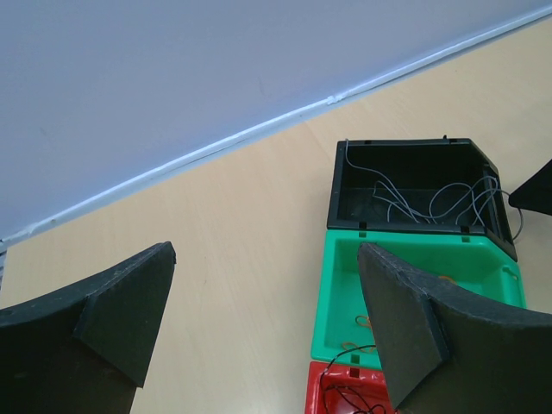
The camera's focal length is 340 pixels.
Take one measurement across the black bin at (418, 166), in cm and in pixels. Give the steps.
Physical size ≈ 17.3 cm
Opposite edges: (334, 173), (503, 201)
Size in the image = sqrt((503 - 334)^2 + (201 - 173)^2) = 171 px
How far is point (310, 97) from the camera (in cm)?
55.3
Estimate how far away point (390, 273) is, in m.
0.110
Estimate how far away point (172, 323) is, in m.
0.386
